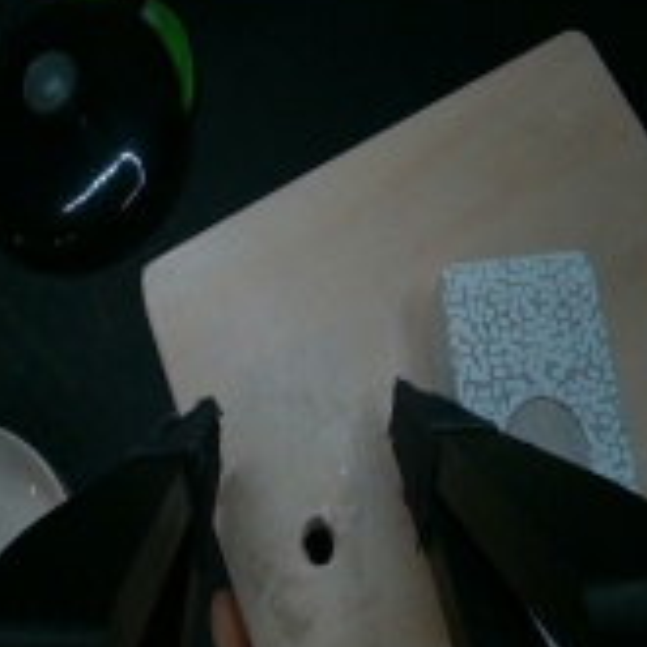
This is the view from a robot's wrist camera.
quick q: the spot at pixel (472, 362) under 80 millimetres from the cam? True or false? false
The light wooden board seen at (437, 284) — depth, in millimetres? 152 millimetres.
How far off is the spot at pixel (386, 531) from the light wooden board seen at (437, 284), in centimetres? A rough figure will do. They're about 5 centimetres apart.
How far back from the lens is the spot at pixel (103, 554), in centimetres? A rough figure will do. It's about 8 centimetres away.
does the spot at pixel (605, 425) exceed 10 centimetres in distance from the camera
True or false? true
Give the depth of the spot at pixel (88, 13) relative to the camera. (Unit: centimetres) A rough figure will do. About 30 centimetres.
